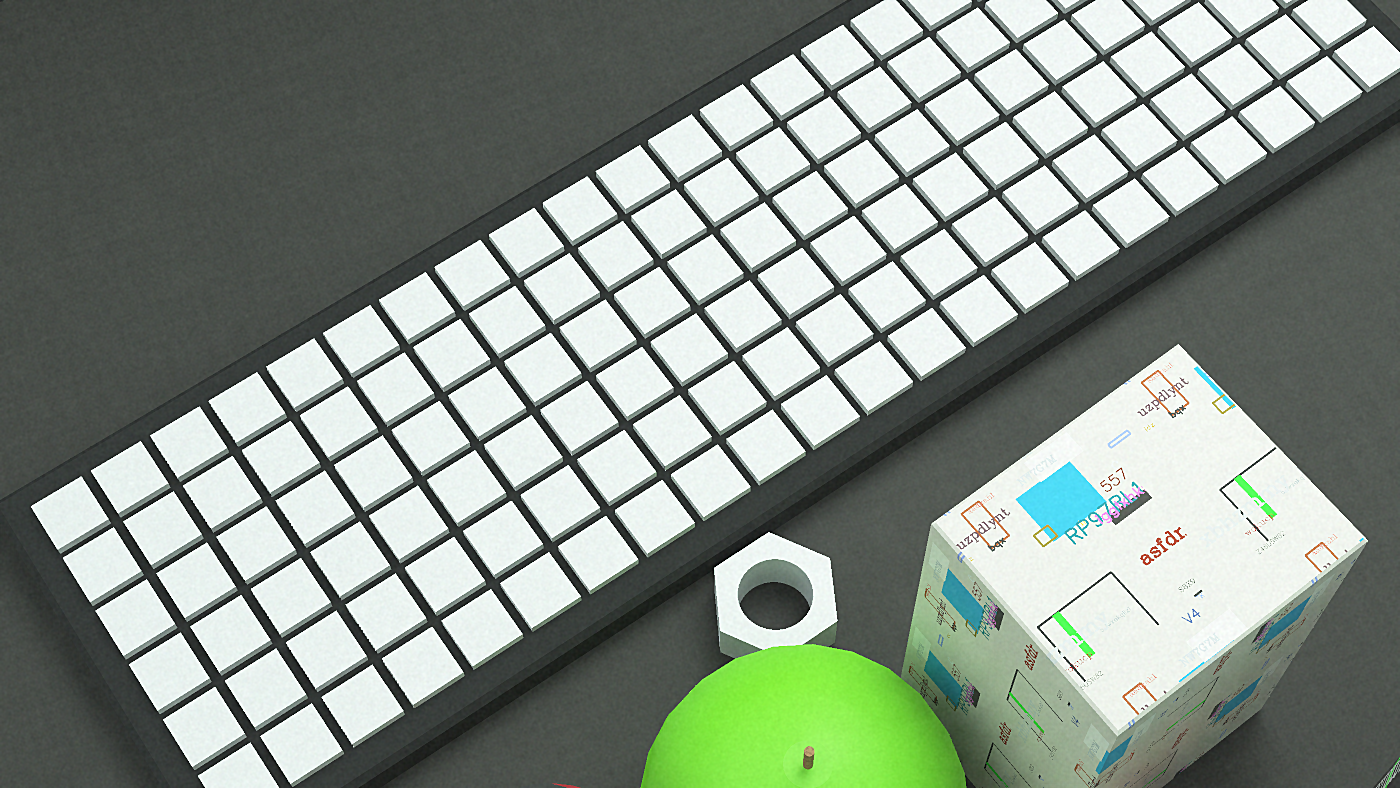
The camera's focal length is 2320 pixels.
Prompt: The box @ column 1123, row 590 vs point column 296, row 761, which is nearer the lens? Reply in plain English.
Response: Going with the box @ column 1123, row 590.

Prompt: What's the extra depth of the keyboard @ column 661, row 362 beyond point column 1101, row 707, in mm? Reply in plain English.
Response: Something like 159 mm.

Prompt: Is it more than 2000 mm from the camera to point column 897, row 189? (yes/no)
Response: No

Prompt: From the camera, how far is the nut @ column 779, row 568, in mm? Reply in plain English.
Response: Around 646 mm.

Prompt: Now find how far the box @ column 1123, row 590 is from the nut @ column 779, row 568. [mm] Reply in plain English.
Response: About 142 mm apart.

